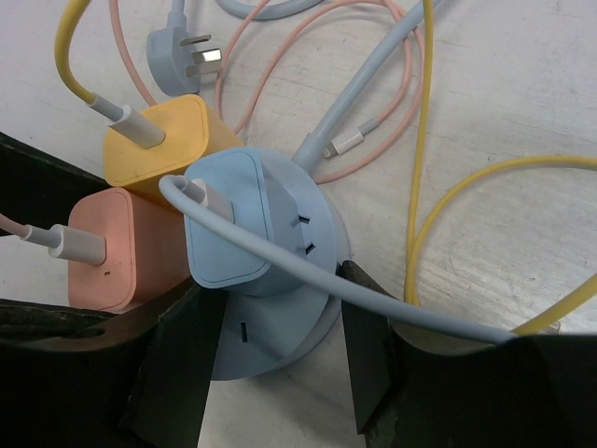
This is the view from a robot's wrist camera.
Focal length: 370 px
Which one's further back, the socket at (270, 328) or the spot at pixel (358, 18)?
The spot at pixel (358, 18).

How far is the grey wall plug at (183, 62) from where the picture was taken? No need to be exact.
8 in.

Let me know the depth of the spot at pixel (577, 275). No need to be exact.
5 in.

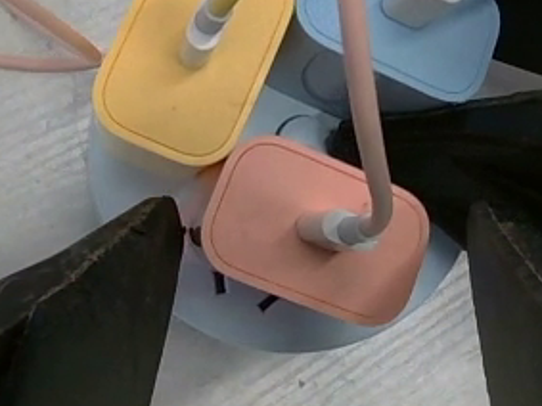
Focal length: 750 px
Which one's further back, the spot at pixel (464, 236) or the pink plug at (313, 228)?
The spot at pixel (464, 236).

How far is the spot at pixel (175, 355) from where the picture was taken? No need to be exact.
8 in.

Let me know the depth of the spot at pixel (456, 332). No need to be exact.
9 in.

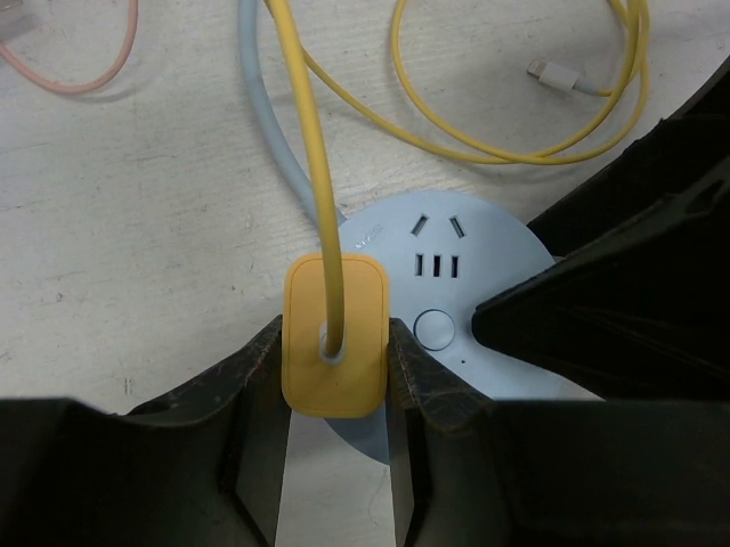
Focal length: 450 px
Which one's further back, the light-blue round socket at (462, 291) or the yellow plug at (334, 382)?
The light-blue round socket.

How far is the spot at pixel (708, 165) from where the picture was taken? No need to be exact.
6 in.

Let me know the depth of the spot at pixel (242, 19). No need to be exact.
7 in.

